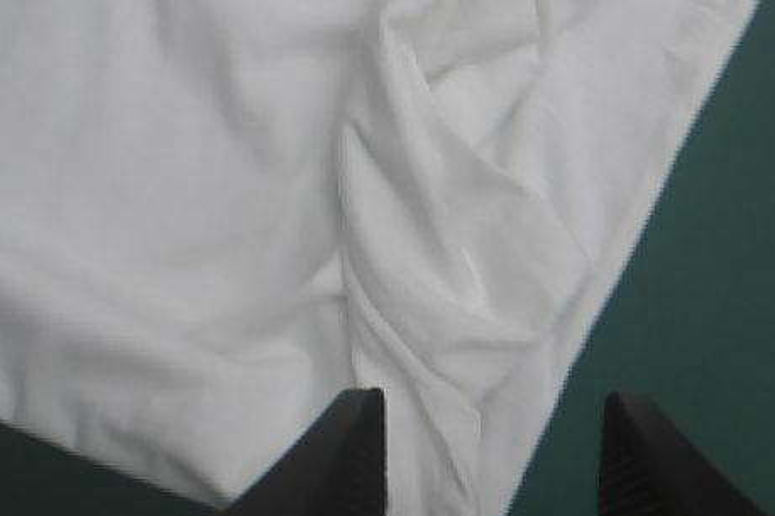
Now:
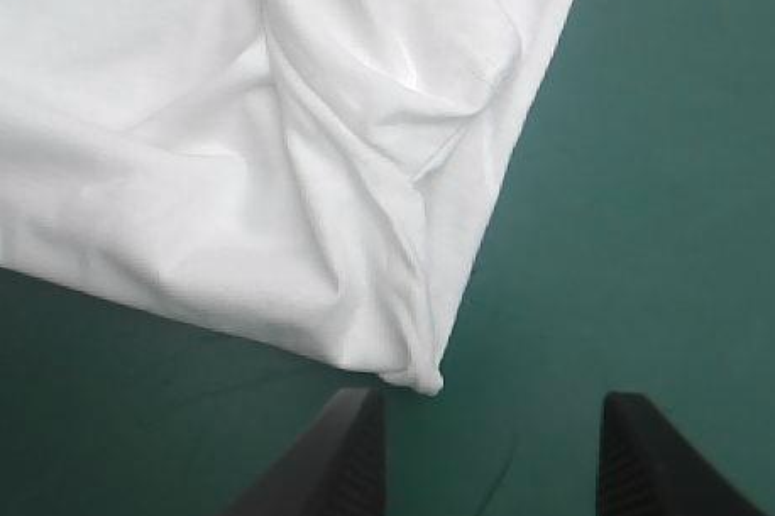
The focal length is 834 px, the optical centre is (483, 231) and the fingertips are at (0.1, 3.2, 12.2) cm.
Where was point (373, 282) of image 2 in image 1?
[424, 496]
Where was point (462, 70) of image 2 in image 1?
[530, 298]
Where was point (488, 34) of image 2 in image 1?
[557, 264]
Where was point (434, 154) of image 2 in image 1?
[494, 377]
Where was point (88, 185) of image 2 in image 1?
[160, 394]
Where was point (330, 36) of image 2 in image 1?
[404, 267]
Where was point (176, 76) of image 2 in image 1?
[253, 285]
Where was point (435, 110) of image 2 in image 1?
[500, 339]
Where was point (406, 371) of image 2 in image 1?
out of view
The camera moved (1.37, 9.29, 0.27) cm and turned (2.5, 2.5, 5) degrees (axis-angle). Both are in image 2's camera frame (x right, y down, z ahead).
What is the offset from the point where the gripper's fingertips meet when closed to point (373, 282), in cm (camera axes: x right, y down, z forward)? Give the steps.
Same point in image 1: (424, 496)
Lens distortion: small
With the camera's turn undone = (424, 496) rotated by (-2.5, -2.5, -5) degrees = (412, 543)
Parallax in y = 543 - 282 = 261 px
Pixels from centre = 543 - 231 = 312 px
Depth = (focal length · move down - pixels from centre · move ahead) / parallax = (834 · 9.29 - 312 · 0.27) / 261 = (7747.86 - 84.24) / 261 = 7663.62 / 261 = 29.4 cm
Right of the camera = (x - centre x) · depth / focal length = (373 - 483) · 29.4 / 834 = -3.9 cm
Down from the camera = (y - centre y) · depth / focal length = (282 - 231) · 29.4 / 834 = 1.8 cm
Offset = (right, down, depth) - fingertips = (-3.9, 1.8, 29.4) - (0.1, 3.2, 12.2) = (-4.0, -1.4, 17.2) cm
Between the fingers? no
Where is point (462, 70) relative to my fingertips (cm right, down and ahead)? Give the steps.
Same point in image 1: (530, 298)
Lens distortion: small
With the camera's turn undone = (530, 298) rotated by (-2.5, -2.5, -5) degrees = (501, 332)
Parallax in y = 332 - 70 = 262 px
Pixels from centre = 332 - 231 = 101 px
Depth = (focal length · move down - pixels from centre · move ahead) / parallax = (834 · 9.29 - 101 · 0.27) / 262 = (7747.86 - 27.27) / 262 = 7720.59 / 262 = 29.5 cm
Right of the camera = (x - centre x) · depth / focal length = (462 - 483) · 29.5 / 834 = -0.7 cm
Down from the camera = (y - centre y) · depth / focal length = (70 - 231) · 29.5 / 834 = -5.7 cm
Offset = (right, down, depth) - fingertips = (-0.7, -5.7, 29.5) - (0.1, 3.2, 12.2) = (-0.8, -8.9, 17.3) cm
Between the fingers? no
